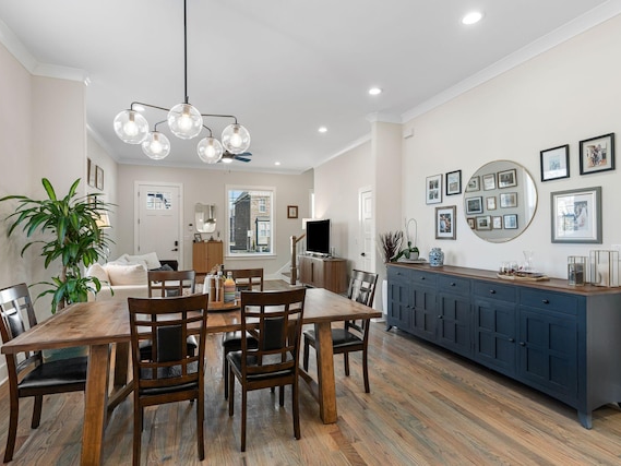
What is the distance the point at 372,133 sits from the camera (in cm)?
498

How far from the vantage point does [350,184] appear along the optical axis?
671 cm

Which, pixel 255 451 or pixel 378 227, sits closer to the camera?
pixel 255 451

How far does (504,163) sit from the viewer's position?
11.4 ft

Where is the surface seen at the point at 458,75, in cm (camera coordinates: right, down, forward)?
(161, -171, 377)

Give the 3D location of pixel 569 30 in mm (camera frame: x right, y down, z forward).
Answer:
(2115, -1662, 2859)

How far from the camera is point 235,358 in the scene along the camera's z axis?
7.62 feet

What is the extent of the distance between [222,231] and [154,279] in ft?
17.9

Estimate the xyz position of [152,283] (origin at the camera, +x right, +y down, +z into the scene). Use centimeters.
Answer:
(-150, 47, 323)

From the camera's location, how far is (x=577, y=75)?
2.85 meters

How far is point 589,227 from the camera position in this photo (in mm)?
2747

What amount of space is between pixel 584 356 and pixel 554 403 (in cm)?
57

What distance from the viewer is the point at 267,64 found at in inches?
137

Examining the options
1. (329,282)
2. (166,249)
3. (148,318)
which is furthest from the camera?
(166,249)

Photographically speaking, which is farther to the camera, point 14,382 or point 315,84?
point 315,84

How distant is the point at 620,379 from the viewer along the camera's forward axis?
249 centimetres

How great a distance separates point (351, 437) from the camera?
219cm

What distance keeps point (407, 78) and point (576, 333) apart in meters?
2.88

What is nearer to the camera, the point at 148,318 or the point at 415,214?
the point at 148,318

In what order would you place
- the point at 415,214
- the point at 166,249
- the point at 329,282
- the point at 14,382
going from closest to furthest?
1. the point at 14,382
2. the point at 415,214
3. the point at 329,282
4. the point at 166,249

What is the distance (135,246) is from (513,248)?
7358mm

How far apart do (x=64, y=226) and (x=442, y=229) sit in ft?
13.2

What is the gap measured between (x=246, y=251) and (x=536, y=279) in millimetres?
6974
